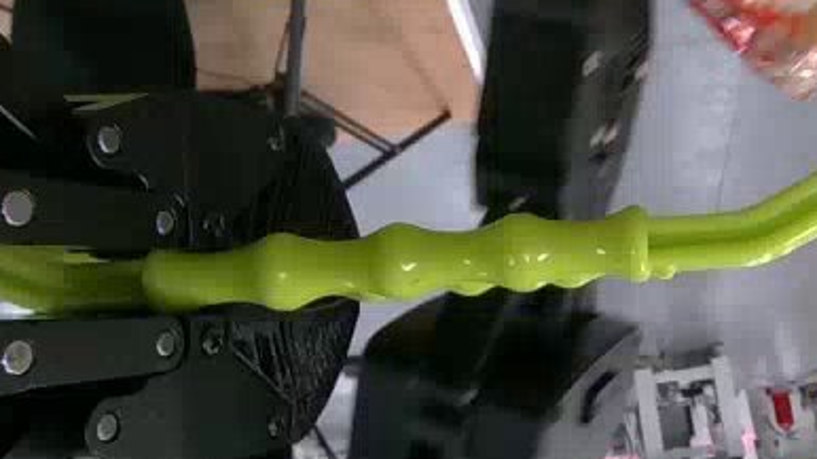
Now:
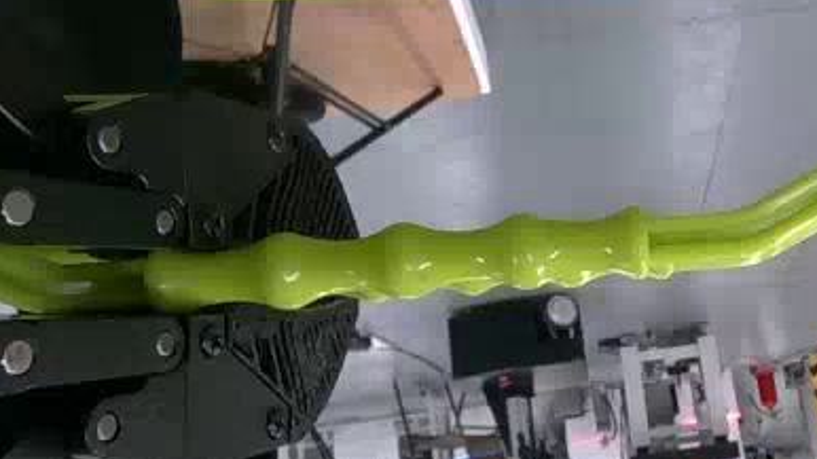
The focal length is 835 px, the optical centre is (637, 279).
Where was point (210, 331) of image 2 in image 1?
on the gripper
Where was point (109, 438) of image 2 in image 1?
on the gripper
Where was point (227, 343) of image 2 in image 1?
on the gripper
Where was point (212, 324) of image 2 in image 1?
on the gripper
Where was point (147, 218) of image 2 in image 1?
on the gripper
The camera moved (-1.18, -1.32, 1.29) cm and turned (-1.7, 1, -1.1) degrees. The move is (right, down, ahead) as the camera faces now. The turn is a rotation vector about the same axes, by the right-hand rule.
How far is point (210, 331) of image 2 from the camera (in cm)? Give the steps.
Same point in image 1: it moves with the camera, so can't triangulate
Depth by eye ≈ 15.1 cm
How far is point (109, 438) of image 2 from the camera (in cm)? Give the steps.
Same point in image 1: it moves with the camera, so can't triangulate
Depth by eye ≈ 13.4 cm
